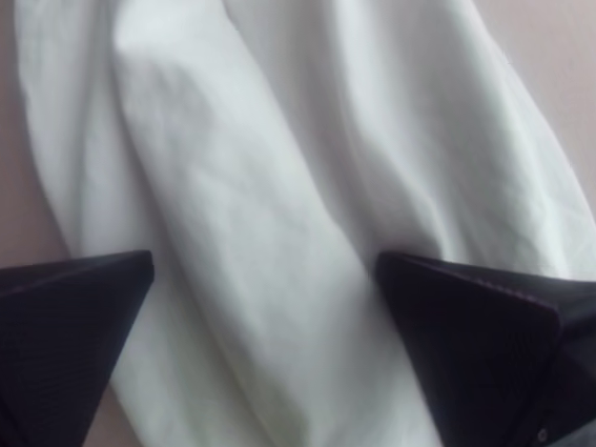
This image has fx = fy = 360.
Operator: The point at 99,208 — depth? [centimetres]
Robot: 11.2 centimetres
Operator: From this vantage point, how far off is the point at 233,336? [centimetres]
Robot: 10.4 centimetres
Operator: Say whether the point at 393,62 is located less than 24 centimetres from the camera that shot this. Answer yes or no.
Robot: yes
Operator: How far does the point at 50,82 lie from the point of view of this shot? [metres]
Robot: 0.128 metres
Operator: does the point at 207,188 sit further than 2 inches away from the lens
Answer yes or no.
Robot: yes
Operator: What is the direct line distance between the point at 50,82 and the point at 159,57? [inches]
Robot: 3.0 inches
